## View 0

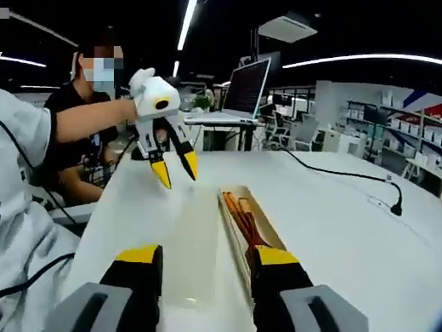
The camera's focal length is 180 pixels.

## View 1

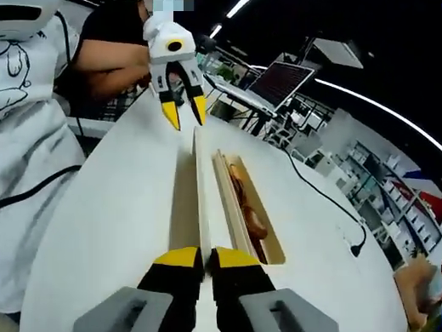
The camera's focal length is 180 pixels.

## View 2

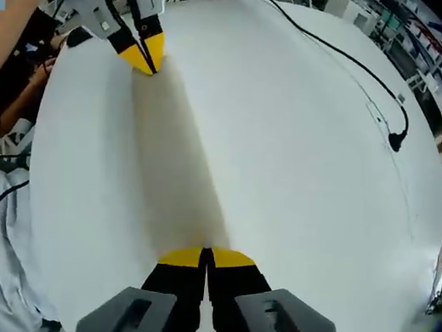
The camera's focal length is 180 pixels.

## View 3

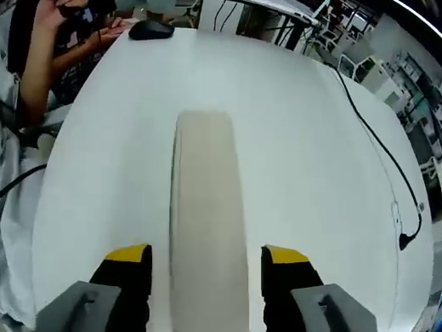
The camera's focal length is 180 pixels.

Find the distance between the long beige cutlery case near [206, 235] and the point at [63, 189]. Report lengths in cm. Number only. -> 15.4
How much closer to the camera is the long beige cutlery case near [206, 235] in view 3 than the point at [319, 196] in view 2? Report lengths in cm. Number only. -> 2.8
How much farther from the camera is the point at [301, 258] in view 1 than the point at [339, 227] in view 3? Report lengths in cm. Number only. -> 4.6
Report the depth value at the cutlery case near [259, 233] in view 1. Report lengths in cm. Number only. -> 19.3
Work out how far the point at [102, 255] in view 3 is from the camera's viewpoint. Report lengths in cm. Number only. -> 11.8
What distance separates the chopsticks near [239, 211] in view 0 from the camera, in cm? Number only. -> 27.0
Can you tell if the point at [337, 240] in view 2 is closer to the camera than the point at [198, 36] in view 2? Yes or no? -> yes
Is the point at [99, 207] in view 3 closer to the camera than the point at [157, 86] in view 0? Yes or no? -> yes
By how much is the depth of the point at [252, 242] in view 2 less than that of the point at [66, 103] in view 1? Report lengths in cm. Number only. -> 22.4
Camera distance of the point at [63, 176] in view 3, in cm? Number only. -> 13.7
